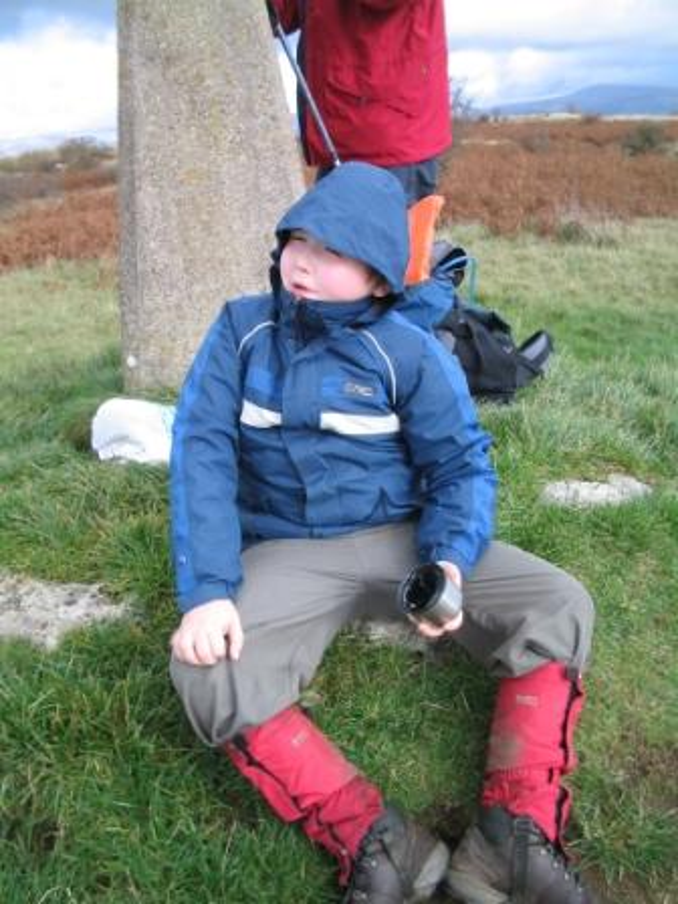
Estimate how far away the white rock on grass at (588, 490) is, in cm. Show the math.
Opposite edges: (541, 498), (650, 487)
Real size ≈ 38.5 cm
Size in pixels = √((650 − 541)² + (498 − 487)²) = 110 px
Focal length ≈ 920 px
Depth = focal length × real size ÷ size in pixels = 920 × 38.5 ÷ 110 = 322.0 cm
